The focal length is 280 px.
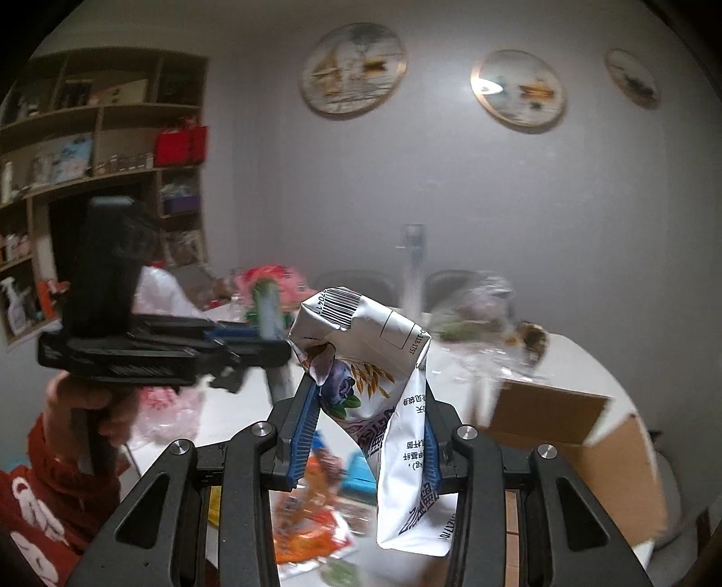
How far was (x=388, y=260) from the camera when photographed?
50.85 inches

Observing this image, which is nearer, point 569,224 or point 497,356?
point 497,356

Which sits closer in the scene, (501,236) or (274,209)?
(501,236)

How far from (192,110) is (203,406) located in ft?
5.610

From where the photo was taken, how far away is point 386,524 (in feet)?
0.250

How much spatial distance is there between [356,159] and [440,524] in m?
1.361

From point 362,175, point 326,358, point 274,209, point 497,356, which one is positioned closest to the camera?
point 326,358

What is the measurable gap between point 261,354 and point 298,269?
4.731 ft

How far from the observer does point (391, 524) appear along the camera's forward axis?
7.6 cm

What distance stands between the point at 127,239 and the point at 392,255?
120.8cm

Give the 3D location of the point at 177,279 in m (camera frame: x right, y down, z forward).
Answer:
(-1.049, -0.162, 1.338)

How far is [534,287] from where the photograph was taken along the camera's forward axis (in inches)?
40.35

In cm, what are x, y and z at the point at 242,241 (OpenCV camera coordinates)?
(-77.0, -43.1, 167.7)

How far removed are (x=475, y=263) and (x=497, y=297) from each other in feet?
2.052

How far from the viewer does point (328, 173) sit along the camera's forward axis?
4.175 feet

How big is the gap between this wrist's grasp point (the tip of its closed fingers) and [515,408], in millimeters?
199

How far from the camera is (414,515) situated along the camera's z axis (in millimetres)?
77

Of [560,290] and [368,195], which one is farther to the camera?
[368,195]

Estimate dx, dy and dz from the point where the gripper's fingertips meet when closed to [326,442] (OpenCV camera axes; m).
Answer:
(-0.053, 0.170, 0.259)

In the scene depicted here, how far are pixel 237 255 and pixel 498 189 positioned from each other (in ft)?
5.246

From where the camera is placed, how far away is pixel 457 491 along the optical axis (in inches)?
2.52

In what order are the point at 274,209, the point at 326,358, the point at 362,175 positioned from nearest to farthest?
the point at 326,358 → the point at 362,175 → the point at 274,209

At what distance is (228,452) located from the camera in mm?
65

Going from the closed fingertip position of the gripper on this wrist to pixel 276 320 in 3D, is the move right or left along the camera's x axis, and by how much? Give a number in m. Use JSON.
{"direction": "left", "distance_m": 0.053}

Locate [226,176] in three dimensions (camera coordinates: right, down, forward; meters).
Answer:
(-0.863, -0.845, 1.504)

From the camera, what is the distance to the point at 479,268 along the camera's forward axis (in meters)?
1.113

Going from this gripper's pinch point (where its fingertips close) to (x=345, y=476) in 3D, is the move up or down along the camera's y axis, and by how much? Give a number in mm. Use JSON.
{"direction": "down", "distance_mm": 173}
